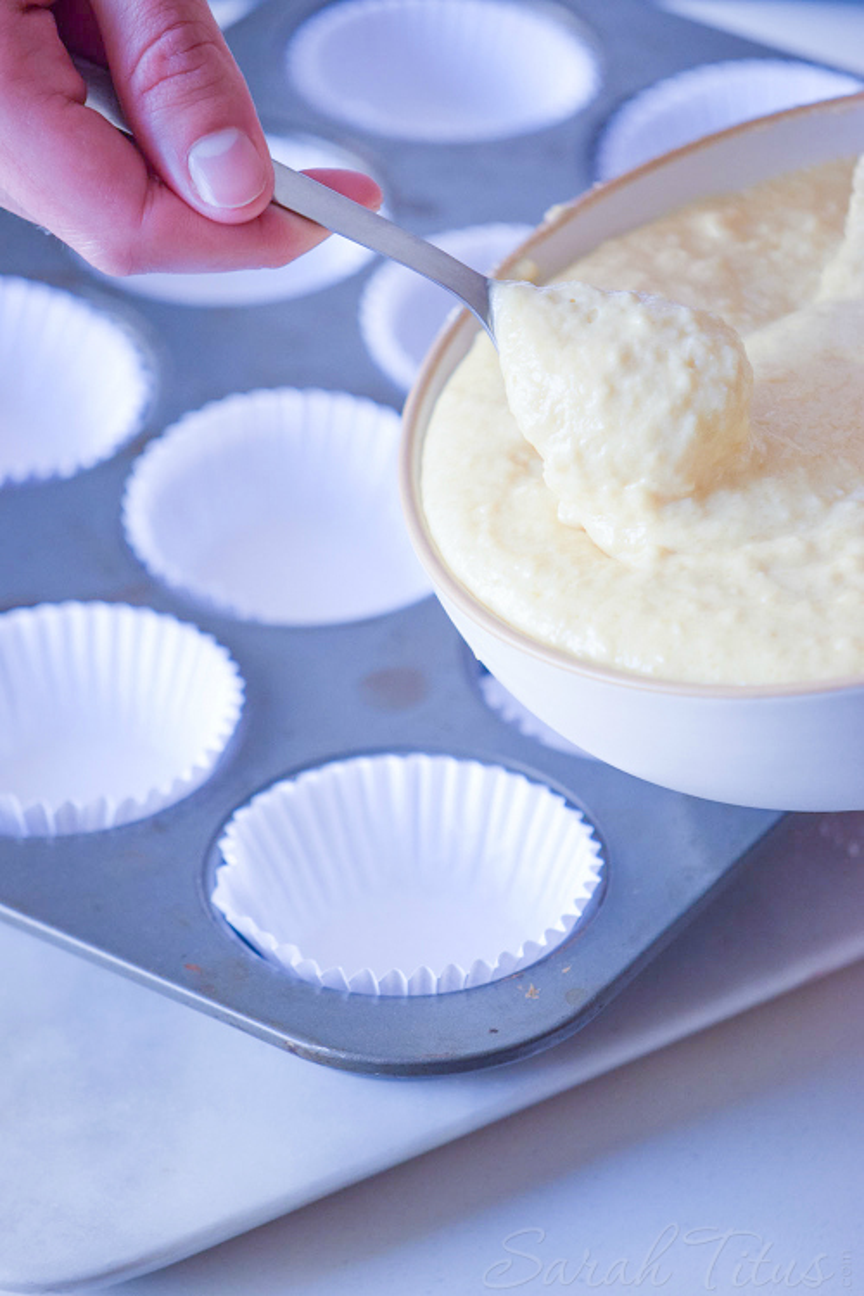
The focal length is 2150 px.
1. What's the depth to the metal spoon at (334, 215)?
0.373 metres
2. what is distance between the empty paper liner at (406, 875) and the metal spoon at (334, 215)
0.128 metres
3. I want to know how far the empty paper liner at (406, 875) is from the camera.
0.418 metres
